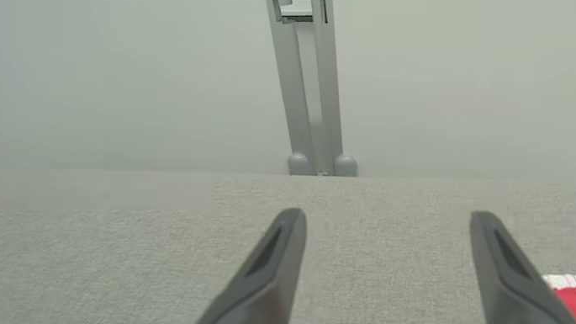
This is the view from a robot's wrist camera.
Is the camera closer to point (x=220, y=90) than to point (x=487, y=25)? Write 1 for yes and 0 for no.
0

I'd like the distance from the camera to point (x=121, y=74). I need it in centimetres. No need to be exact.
approximately 79 cm

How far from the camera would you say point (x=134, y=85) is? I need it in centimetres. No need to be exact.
approximately 80 cm

